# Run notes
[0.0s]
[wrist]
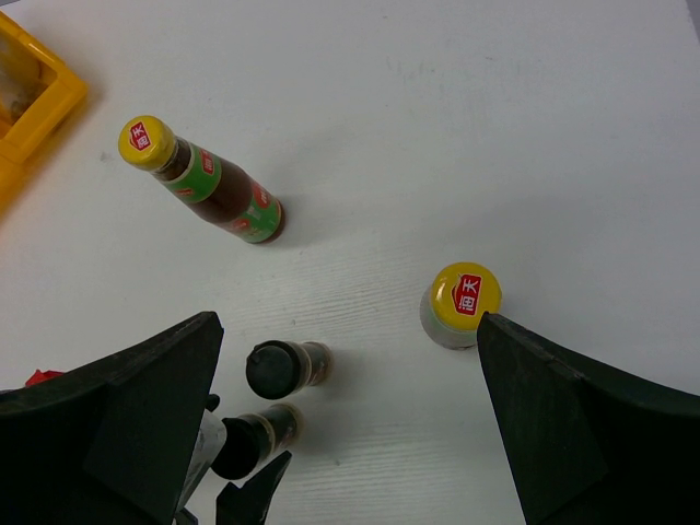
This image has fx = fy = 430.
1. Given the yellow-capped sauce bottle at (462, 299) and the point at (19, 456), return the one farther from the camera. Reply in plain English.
The yellow-capped sauce bottle at (462, 299).
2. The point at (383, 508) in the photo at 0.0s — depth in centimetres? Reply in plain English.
I'd estimate 36.4 cm.
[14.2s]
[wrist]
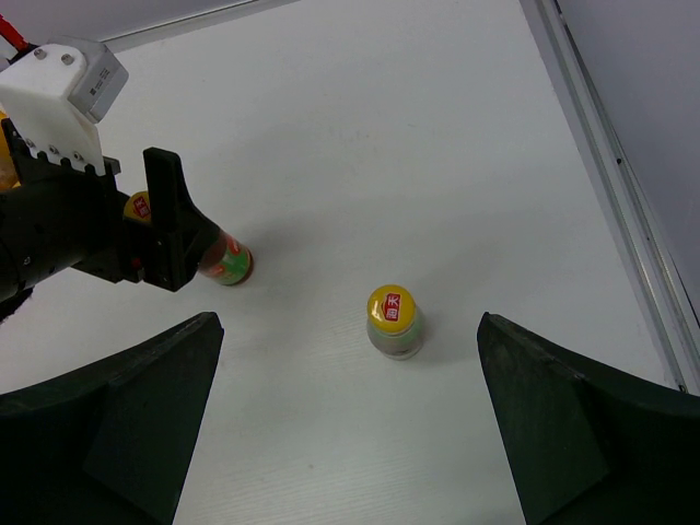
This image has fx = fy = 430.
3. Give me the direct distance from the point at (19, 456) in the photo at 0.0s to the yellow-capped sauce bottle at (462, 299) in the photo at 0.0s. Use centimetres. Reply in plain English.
It's about 17.3 cm.
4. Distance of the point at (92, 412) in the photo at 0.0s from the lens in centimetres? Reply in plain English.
Looks like 7.9 cm.
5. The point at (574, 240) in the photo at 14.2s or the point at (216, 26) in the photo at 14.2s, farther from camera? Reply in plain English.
The point at (216, 26) in the photo at 14.2s is the farther one.
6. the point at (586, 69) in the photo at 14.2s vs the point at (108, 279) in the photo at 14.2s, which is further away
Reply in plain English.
The point at (586, 69) in the photo at 14.2s is farther.
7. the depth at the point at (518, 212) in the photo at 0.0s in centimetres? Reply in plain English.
Looks like 38.4 cm.
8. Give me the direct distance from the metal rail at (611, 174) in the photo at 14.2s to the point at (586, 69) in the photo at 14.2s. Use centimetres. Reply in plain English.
It comes to 15.0 cm.
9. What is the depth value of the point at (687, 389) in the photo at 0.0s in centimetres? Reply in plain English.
The point at (687, 389) in the photo at 0.0s sits about 33.2 cm away.
